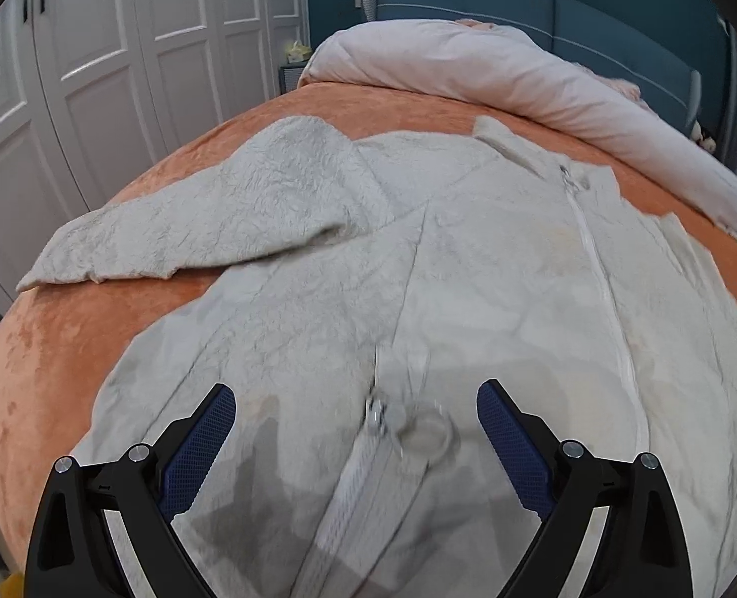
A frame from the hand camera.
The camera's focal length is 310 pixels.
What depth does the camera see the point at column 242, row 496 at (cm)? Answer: Roughly 10.0 cm.
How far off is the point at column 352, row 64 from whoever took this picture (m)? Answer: Roughly 0.697 m.
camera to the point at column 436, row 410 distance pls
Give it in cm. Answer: Roughly 12.8 cm from the viewpoint.
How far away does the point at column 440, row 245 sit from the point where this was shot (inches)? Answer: The depth is 8.6 in.
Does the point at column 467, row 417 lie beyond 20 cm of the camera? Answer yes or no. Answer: no
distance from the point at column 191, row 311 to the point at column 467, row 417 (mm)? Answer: The distance is about 168 mm.
